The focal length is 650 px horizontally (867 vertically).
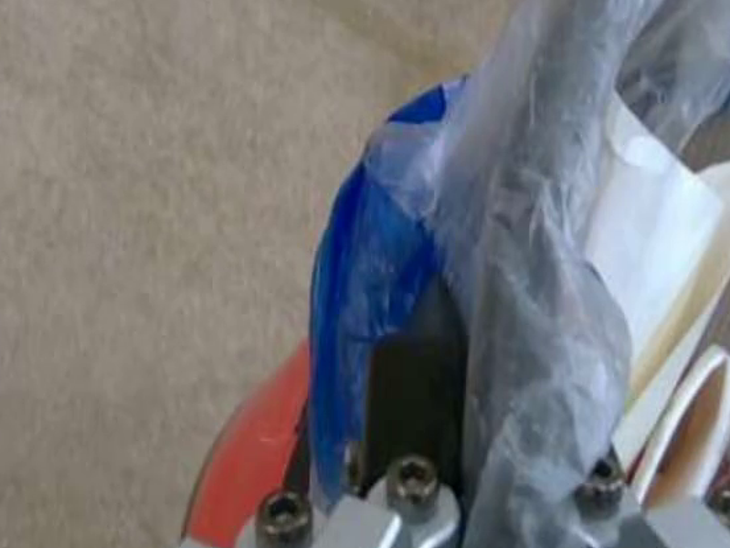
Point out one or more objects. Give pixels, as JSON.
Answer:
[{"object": "trash bin", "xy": [561, 115]}]

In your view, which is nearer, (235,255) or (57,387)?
(57,387)

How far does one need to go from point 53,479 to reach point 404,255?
37.2 cm

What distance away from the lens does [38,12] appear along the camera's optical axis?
0.569m

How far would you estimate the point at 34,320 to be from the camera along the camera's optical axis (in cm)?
46.5

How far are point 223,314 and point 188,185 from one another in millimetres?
96

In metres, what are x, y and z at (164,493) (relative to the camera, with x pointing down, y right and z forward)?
(0.114, -0.138, 0.450)

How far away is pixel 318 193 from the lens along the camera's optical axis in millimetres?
611

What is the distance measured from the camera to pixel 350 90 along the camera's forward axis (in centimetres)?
68.3

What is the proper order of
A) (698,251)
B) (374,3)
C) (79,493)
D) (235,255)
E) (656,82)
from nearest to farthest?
(656,82)
(698,251)
(79,493)
(235,255)
(374,3)

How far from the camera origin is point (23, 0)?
22.31 inches

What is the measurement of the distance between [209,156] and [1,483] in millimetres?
259

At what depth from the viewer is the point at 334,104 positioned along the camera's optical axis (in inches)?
26.20

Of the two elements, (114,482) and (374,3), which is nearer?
(114,482)

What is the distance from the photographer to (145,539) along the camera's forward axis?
1.423 feet

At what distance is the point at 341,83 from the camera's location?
2.235 feet

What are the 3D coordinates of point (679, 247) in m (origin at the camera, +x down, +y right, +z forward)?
(-0.005, 0.079, 0.158)

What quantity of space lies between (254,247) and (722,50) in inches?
18.11
